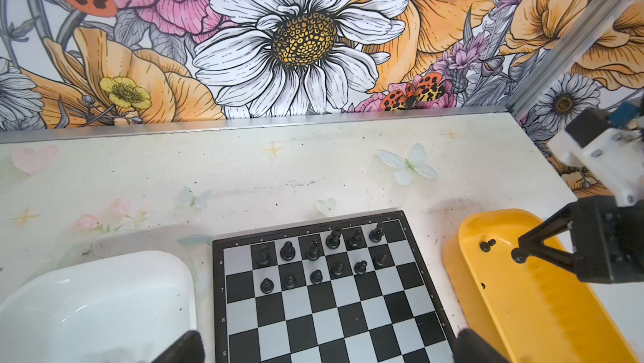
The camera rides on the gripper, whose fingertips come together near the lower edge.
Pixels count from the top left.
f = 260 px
How far forward is the black pawn at column 266, row 286, measured from the fingertips along where the gripper points? Answer: About 17.3cm.
How far forward is the board at column 336, row 350, measured from the fingertips along where the gripper points? Answer: About 13.2cm.
How far forward is the yellow tray at column 535, row 313, measured from the fingertips along where the gripper points? Answer: About 20.2cm.
